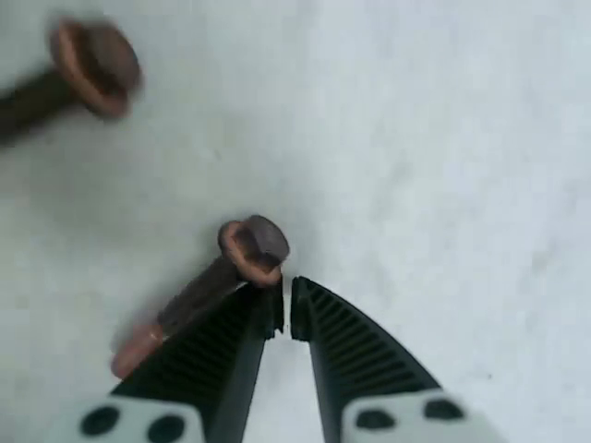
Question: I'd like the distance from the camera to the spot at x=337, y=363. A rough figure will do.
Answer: 9 centimeters

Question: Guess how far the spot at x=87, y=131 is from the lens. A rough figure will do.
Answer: 12 centimeters

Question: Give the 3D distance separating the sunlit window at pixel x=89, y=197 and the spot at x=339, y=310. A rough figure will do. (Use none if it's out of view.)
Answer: none

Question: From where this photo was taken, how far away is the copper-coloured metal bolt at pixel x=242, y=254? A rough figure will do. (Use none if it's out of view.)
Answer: 12 centimeters

